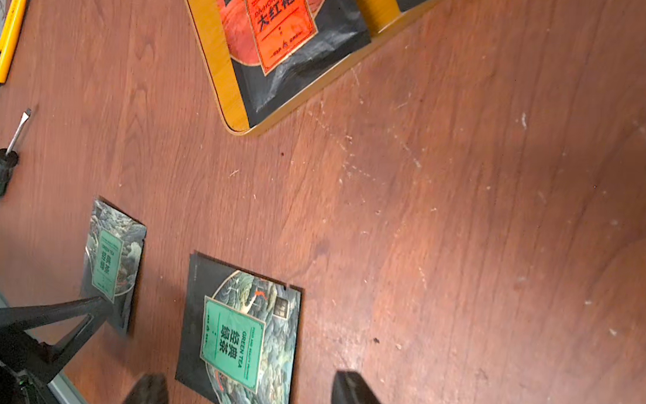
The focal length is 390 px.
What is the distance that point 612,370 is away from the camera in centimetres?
15.4

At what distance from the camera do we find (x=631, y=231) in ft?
0.49

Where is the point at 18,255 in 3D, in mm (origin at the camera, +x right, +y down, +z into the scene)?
(-378, 63, 435)

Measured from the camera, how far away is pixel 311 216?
0.21m

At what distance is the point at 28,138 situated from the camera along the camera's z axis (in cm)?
42.0

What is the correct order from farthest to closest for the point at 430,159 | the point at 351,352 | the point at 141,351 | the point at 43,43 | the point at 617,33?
the point at 43,43 > the point at 141,351 > the point at 351,352 > the point at 430,159 > the point at 617,33

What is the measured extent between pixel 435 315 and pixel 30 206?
0.46 metres

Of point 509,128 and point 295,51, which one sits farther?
point 295,51

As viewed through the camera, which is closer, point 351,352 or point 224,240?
point 351,352

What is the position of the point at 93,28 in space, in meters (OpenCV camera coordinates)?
(-0.216, -0.153, 0.331)

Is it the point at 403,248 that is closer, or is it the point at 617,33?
the point at 617,33

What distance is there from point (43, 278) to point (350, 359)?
14.74 inches

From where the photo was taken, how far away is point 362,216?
19.7cm

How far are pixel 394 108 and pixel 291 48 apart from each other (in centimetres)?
5.7

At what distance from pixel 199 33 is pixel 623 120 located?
21.3cm

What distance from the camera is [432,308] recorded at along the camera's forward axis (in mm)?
182

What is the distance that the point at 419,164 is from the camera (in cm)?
18.2

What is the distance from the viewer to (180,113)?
0.27m

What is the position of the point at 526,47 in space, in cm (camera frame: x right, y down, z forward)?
(7.4, -5.5, 16.1)

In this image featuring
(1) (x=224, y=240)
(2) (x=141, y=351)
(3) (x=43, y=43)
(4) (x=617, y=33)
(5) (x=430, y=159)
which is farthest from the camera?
(3) (x=43, y=43)

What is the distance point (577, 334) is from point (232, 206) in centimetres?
17.0

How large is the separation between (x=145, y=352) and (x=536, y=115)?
0.933 feet

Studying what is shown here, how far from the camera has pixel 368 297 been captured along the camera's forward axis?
0.20 m
